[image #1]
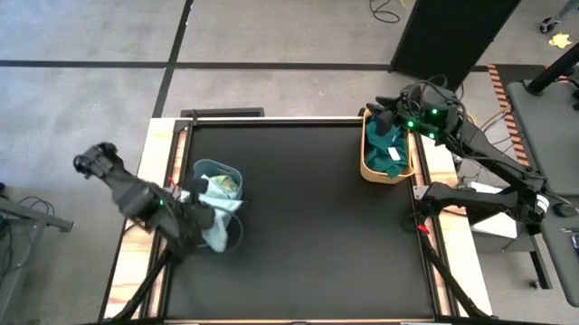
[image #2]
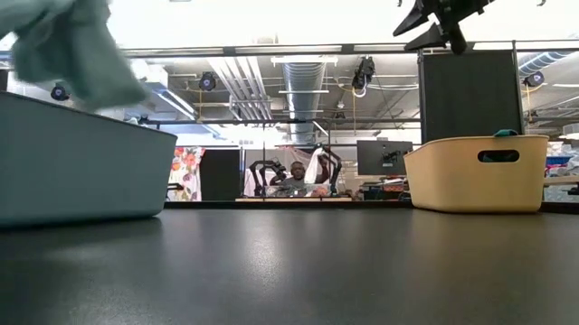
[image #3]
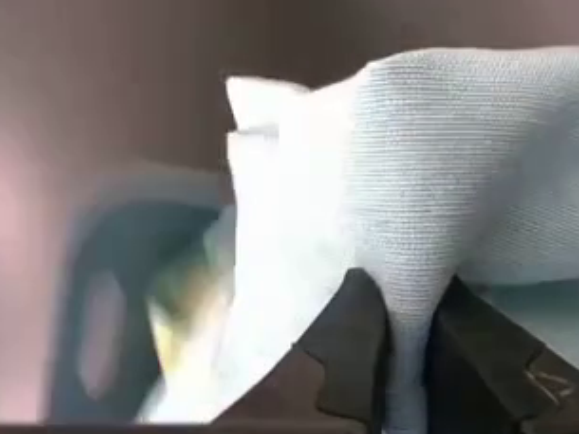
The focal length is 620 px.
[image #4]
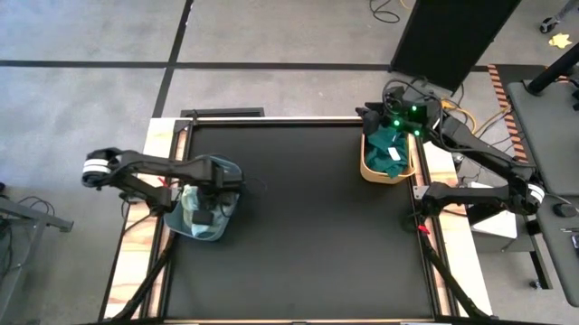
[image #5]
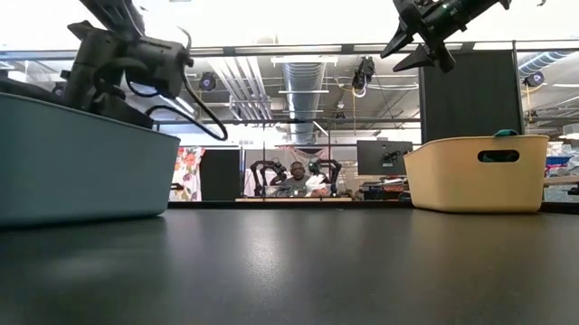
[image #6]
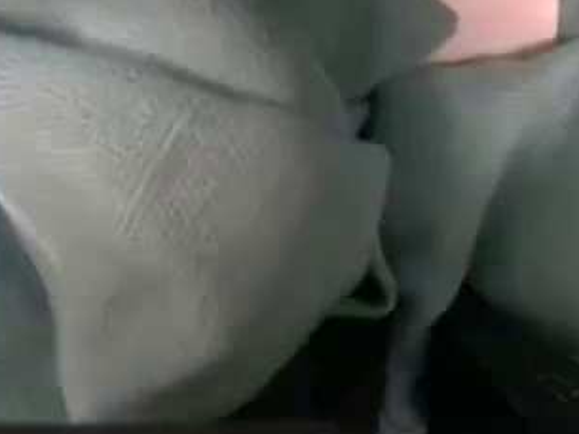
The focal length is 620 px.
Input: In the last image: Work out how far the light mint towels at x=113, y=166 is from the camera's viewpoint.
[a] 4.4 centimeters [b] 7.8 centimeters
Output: b
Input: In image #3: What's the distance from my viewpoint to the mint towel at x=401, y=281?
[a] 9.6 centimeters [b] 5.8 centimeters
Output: a
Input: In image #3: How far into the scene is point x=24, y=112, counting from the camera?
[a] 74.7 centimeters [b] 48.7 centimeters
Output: b
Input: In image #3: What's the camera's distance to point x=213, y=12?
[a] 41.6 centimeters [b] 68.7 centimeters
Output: a
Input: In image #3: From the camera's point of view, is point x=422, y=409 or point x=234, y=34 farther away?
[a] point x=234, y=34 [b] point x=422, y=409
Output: a
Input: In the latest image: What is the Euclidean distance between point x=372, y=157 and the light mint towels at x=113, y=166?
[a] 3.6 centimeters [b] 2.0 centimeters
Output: a
